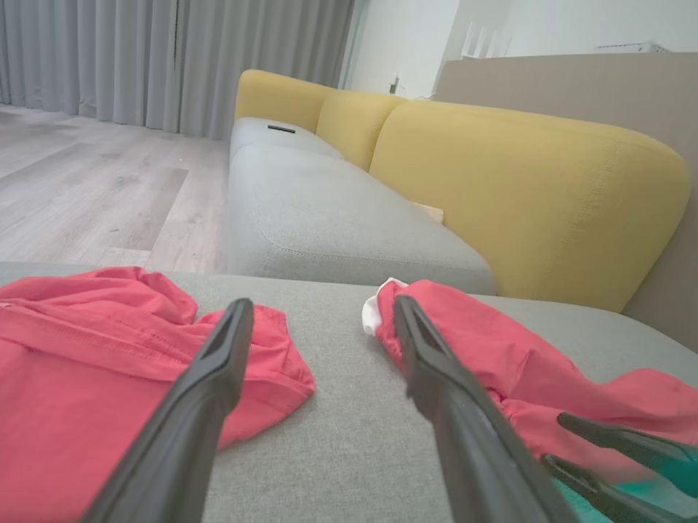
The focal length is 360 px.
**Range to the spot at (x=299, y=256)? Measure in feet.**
2.1 ft

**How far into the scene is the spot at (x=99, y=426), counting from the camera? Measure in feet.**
0.6 ft

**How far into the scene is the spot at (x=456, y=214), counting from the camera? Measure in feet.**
3.5 ft

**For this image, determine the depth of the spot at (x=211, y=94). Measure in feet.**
10.6 ft

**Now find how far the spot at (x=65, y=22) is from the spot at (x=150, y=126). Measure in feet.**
3.2 ft

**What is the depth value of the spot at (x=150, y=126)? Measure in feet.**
10.4 ft

